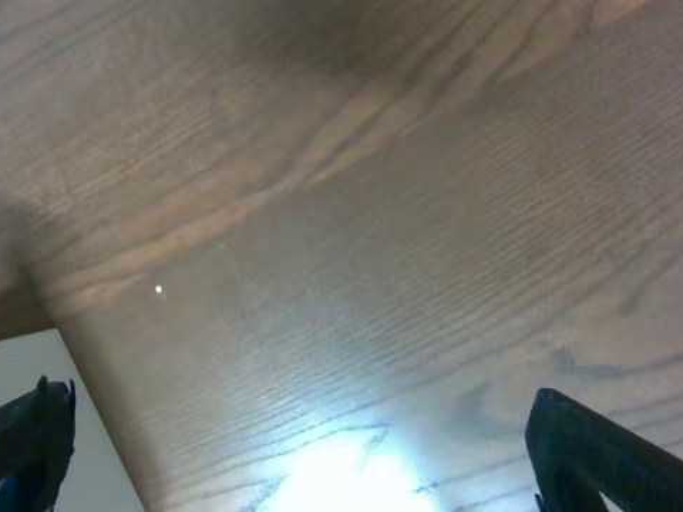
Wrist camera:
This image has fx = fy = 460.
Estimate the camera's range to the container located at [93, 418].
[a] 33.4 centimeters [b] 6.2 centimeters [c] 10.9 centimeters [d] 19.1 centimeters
a
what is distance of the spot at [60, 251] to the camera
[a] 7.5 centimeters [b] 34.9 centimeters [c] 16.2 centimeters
b
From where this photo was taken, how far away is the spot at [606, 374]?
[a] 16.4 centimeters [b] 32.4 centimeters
b
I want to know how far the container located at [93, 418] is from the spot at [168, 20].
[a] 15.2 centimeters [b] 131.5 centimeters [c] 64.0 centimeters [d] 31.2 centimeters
d
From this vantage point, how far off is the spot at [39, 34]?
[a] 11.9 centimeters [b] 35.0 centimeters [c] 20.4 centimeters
b
